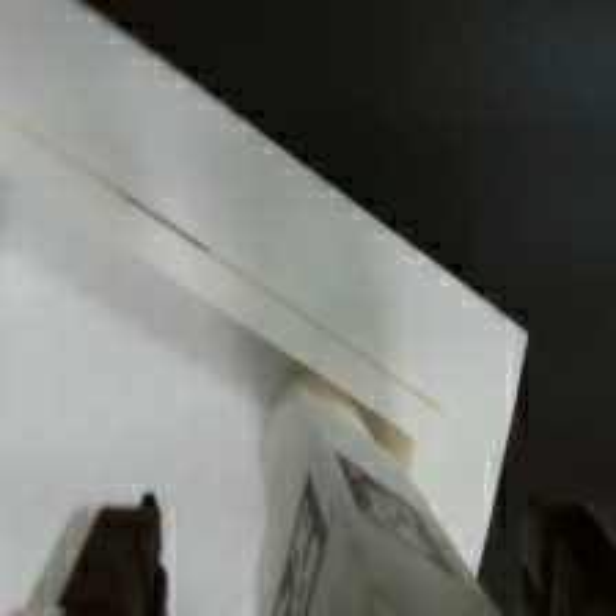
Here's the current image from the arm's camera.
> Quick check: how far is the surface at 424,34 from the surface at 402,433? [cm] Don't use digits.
seven centimetres
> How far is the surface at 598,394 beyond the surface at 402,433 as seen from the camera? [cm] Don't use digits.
four centimetres
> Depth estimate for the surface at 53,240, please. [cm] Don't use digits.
twelve centimetres
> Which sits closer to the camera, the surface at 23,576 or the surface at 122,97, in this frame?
the surface at 122,97
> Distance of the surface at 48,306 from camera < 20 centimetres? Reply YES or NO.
YES
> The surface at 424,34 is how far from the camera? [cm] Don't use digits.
fourteen centimetres
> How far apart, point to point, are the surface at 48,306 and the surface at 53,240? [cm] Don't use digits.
one centimetre
